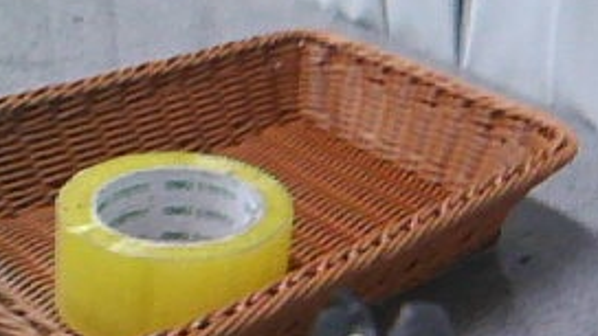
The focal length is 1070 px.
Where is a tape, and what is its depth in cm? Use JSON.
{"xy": [141, 244], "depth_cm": 46.9}
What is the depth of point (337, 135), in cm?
71.4
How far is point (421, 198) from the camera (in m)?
0.64
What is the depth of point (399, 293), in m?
0.57
